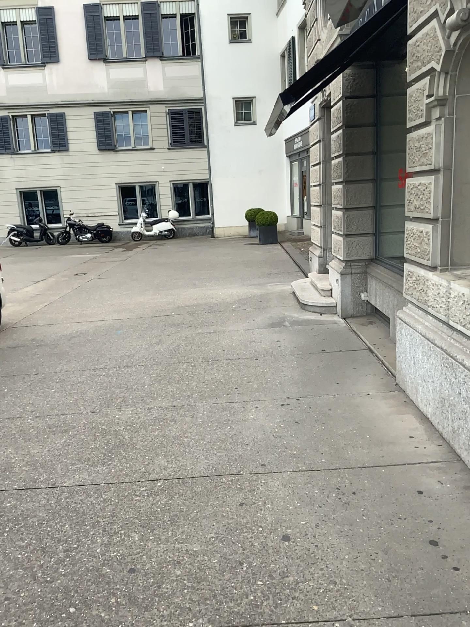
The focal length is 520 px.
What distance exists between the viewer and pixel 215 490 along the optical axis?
2.98m

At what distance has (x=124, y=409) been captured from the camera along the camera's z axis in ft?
13.9

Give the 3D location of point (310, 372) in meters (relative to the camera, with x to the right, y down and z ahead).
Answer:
(0.70, 0.60, 4.78)

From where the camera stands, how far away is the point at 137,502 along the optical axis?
2.91 meters

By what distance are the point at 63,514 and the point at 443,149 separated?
10.3ft

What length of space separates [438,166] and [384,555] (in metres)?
2.36

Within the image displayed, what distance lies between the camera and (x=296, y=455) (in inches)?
130

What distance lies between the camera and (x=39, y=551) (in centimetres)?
257

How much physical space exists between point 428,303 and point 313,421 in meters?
1.15

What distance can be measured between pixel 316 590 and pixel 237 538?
1.60 feet

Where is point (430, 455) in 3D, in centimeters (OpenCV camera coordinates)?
(120, 91, 318)

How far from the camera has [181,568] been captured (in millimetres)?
2373

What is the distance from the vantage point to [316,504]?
278 cm

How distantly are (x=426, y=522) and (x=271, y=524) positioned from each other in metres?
0.76

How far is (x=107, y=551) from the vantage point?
8.26 feet

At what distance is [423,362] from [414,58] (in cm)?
219

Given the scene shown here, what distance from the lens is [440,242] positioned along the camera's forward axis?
3.47 m

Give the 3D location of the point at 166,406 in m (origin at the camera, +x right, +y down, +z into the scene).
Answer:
(-0.55, 0.81, 4.23)
